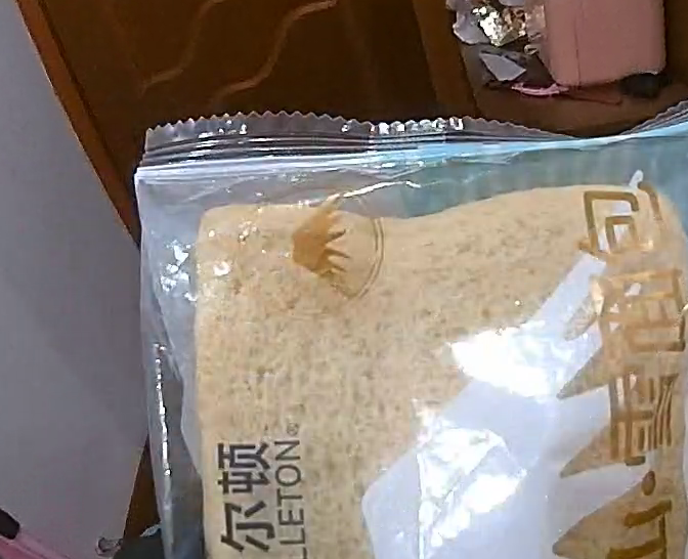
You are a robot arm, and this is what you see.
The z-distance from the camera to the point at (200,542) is 9.0 centimeters.
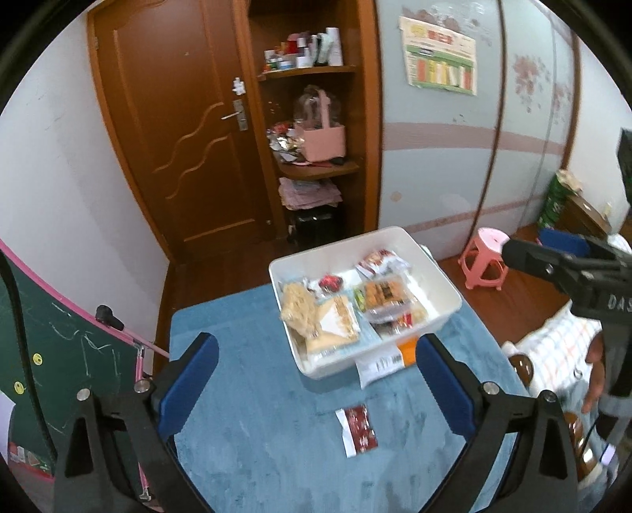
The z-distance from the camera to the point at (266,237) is 173.2 centimeters.
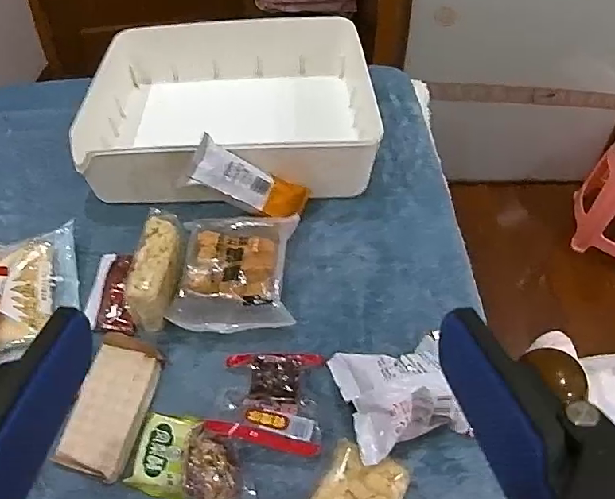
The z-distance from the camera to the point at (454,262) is 46.6 centimeters.
